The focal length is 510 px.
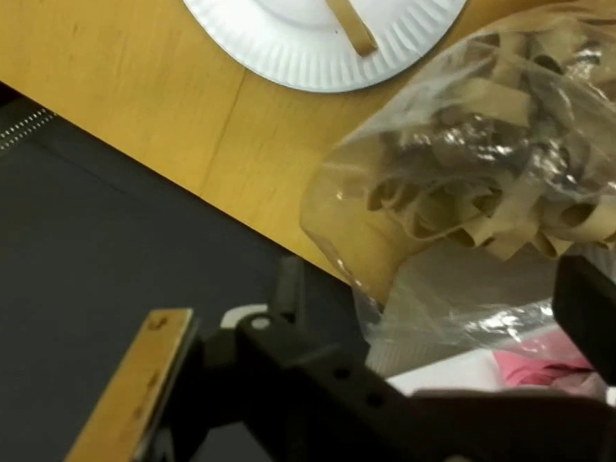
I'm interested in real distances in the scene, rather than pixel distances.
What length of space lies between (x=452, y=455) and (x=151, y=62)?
1.494 ft

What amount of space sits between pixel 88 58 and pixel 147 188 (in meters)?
0.139

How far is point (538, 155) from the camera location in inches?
7.25

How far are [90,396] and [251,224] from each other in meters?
0.216

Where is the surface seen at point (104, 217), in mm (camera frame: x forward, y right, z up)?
(541, -208, 14)

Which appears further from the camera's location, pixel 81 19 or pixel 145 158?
pixel 145 158

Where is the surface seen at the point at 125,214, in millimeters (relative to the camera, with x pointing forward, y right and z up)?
(550, -191, 18)

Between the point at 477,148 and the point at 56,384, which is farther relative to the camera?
the point at 56,384

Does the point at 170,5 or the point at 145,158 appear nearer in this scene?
the point at 170,5

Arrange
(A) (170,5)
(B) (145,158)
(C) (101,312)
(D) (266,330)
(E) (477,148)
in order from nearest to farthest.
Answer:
(D) (266,330) → (E) (477,148) → (A) (170,5) → (C) (101,312) → (B) (145,158)

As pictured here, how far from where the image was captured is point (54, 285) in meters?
0.482

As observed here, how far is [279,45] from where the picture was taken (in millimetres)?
398

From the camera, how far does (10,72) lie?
528 millimetres

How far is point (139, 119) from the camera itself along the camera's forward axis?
504 millimetres

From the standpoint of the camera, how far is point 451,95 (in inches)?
7.62

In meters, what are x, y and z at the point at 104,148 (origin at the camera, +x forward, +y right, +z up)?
(0.555, -0.214, 0.088)

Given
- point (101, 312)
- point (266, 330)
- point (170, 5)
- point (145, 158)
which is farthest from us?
point (145, 158)

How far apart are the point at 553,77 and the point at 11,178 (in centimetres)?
51.7

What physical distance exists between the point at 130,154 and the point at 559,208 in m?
0.451

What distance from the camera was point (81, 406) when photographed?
1.430ft

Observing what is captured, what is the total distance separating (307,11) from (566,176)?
0.847 feet

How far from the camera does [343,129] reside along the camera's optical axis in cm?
43.2

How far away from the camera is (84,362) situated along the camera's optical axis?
45.5 centimetres
